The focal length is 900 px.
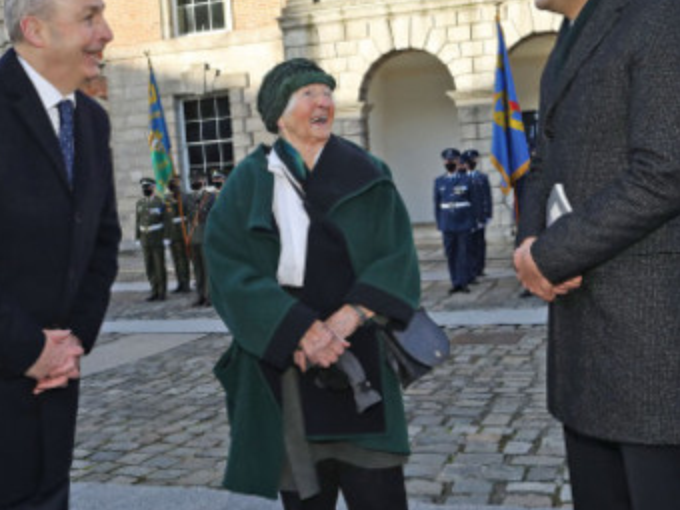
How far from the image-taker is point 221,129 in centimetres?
2139

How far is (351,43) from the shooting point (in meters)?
19.6

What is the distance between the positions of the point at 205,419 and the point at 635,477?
436 cm

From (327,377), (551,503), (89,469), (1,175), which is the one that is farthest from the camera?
(89,469)

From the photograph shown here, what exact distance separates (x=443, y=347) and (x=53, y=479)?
124 centimetres

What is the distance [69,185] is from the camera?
99.3 inches

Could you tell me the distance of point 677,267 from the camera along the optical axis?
227cm

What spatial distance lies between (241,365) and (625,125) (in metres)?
1.45

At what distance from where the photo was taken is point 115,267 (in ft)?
9.46

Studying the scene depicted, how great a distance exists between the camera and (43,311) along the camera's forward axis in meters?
2.50

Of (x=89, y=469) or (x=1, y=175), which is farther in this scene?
(x=89, y=469)

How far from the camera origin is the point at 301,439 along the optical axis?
115 inches

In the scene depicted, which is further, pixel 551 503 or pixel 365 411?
pixel 551 503

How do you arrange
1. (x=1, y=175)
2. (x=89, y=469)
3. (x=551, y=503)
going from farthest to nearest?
1. (x=89, y=469)
2. (x=551, y=503)
3. (x=1, y=175)

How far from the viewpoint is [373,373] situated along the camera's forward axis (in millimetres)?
2917

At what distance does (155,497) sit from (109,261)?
2121 millimetres

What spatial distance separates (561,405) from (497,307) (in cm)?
861

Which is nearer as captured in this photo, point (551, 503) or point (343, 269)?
point (343, 269)

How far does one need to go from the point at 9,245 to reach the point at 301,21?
708 inches

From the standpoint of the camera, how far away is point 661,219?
2.18 metres

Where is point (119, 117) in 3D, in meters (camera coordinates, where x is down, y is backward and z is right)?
(-3.29, -21.39, -5.27)

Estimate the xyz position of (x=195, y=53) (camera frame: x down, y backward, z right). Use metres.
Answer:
(-4.74, -21.00, -3.40)

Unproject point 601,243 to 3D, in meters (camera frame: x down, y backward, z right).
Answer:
(-0.03, -2.19, 0.63)
